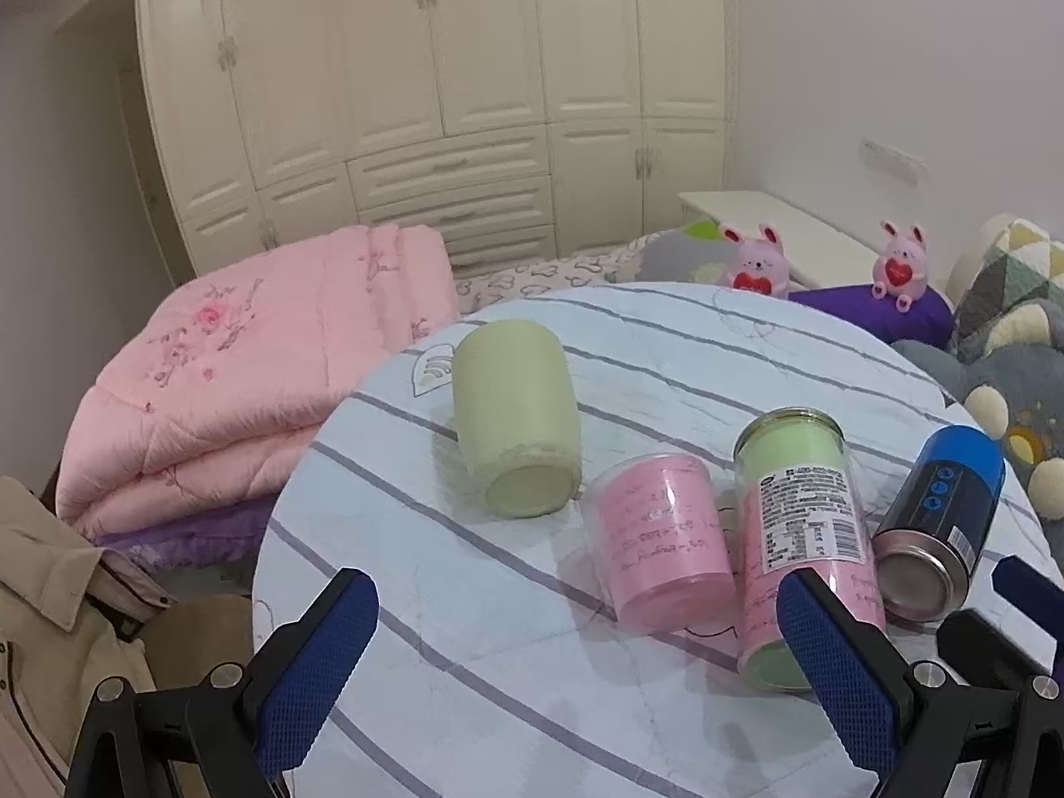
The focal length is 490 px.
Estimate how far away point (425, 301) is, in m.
1.040
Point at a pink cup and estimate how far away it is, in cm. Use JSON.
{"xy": [656, 538], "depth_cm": 20.3}
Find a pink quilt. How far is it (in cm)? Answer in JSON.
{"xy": [202, 414], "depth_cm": 64.2}
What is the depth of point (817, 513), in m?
0.190
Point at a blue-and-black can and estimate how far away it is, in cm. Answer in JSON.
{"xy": [931, 538], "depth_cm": 17.8}
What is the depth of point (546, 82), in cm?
150.5
